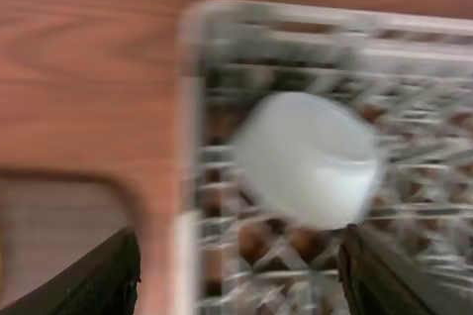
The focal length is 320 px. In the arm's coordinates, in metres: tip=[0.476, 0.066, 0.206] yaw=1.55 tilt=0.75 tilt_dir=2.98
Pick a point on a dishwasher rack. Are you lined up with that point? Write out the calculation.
Dishwasher rack: pixel (445, 79)
Spot straight below the gripper: (204, 245)
Offset right in the picture ≈ 0.271 m
Offset up in the picture ≈ 0.183 m
Picture right, in the arm's axes = (cos(yaw), sin(yaw)) = (cos(1.55), sin(1.55)) = (0.021, 1.000)
Picture up, in the arm's axes = (-sin(yaw), cos(yaw)) = (-1.000, 0.021)
Move = offset right · picture right + offset up · picture up = 0.271 · (0.021, 1.000) + 0.183 · (-1.000, 0.021) = (-0.177, 0.275) m
New position = tip + move = (0.476, 0.066) + (-0.177, 0.275) = (0.299, 0.341) m
Distance to move = √((-0.177)² + 0.275²) = 0.327 m
Lined up (within 0.02 m)? 0.327 ≥ 0.02, so no
